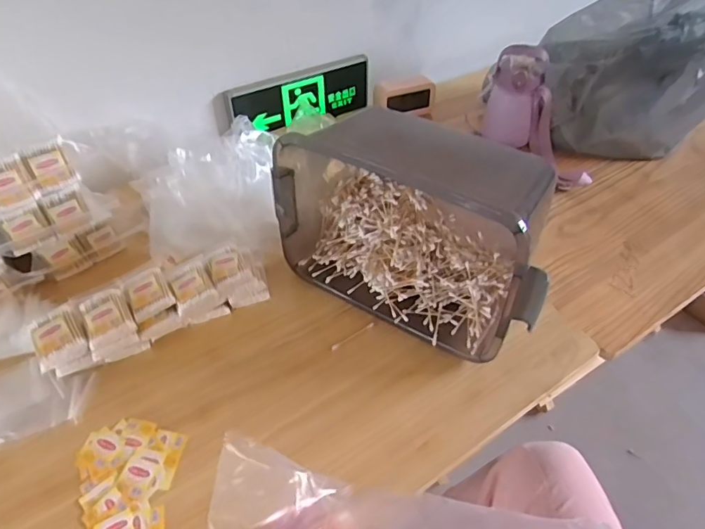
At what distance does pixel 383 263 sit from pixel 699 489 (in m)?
0.903

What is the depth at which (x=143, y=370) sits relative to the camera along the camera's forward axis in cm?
71.3

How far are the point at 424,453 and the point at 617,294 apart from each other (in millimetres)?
414

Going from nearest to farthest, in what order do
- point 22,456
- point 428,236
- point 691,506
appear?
point 22,456 < point 428,236 < point 691,506

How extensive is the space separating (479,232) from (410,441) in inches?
13.57

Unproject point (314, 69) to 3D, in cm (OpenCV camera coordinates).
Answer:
(-8.2, -42.9, 110.7)

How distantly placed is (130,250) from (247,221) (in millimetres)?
219

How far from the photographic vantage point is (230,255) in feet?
2.466

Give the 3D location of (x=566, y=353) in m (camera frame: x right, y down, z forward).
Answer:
(0.311, 0.129, 0.704)

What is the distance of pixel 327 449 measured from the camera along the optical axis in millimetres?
637

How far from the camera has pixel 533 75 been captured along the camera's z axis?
999 mm

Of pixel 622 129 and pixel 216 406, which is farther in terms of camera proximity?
pixel 622 129

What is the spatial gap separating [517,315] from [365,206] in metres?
0.295

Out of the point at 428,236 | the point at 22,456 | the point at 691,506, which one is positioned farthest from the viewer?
the point at 691,506

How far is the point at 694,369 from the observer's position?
4.270ft

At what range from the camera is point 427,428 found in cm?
64.5

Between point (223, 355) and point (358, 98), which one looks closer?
point (223, 355)

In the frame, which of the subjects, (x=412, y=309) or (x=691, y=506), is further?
(x=691, y=506)

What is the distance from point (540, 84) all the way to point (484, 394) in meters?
0.679

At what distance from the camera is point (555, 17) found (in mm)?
1229

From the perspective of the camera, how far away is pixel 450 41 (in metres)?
1.468

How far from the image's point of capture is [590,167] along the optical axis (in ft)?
3.462

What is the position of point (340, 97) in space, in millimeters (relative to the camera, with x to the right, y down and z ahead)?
(-27, -396, 1184)
